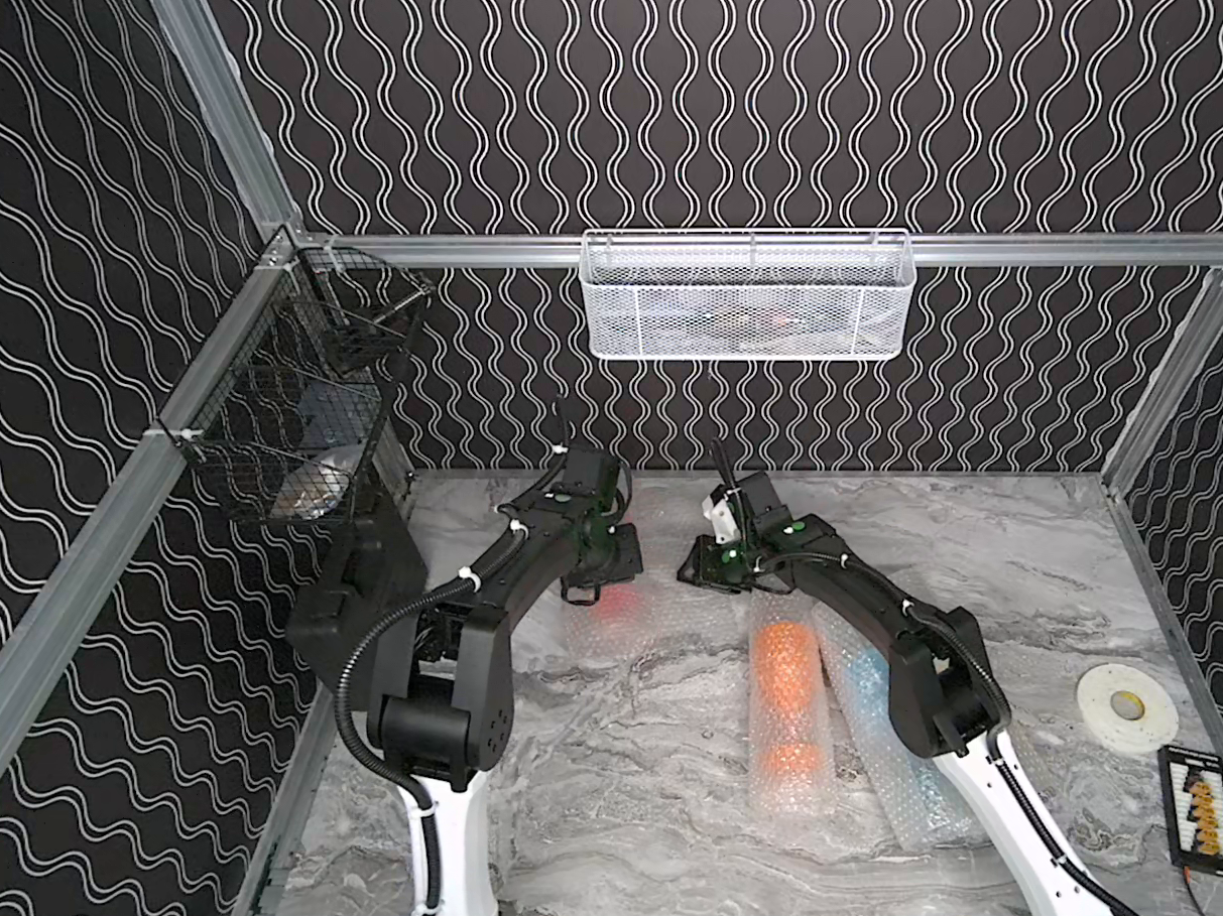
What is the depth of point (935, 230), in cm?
95.7
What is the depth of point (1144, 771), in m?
0.92
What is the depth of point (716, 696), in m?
0.98
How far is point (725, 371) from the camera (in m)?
1.13
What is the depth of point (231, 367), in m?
0.79
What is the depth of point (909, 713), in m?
0.71
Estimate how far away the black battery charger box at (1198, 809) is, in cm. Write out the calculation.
Opposite edges: (1189, 749), (1207, 869)
Actual size ≈ 13.8 cm
Apparent size = sqrt((1207 - 1189)^2 + (869 - 749)^2) = 121 px
Focal length ≈ 750 px
Depth = focal length * actual size / apparent size = 750 * 13.8 / 121 = 85.5 cm
